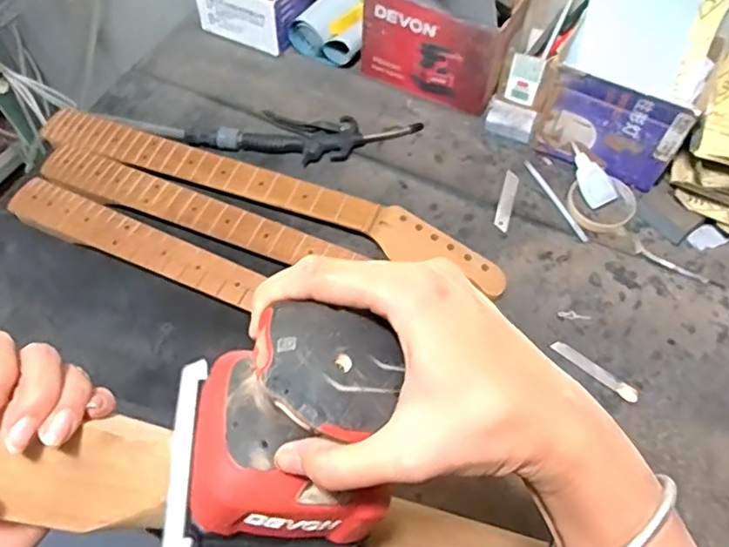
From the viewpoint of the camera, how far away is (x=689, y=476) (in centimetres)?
59.0

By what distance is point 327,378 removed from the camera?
23.6 centimetres

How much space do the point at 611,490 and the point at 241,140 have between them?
0.68 metres

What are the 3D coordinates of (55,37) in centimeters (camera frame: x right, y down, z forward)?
(-70.8, -54.0, 134.7)

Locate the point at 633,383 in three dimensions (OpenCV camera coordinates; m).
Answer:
(0.294, 0.121, 0.643)

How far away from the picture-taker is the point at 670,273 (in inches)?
27.90

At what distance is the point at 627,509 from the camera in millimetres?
225

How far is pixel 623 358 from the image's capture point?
2.154 ft

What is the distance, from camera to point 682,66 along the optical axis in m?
0.73

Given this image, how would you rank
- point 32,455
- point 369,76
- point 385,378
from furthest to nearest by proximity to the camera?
point 369,76, point 32,455, point 385,378

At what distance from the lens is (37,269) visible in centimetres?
72.5

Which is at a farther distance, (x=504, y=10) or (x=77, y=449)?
(x=504, y=10)

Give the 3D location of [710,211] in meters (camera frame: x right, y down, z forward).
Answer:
(0.424, -0.076, 0.720)

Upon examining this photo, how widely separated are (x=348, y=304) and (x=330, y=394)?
4.0 cm

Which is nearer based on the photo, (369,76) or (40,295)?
(40,295)

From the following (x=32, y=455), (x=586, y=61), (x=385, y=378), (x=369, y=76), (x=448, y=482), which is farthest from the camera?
(x=369, y=76)

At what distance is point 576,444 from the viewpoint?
0.754ft

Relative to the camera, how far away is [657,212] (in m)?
0.74

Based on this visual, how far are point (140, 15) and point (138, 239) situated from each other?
81.8 cm

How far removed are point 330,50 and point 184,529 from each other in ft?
2.49

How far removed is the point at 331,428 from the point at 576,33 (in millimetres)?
663

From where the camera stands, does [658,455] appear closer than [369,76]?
Yes

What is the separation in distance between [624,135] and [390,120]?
312 mm
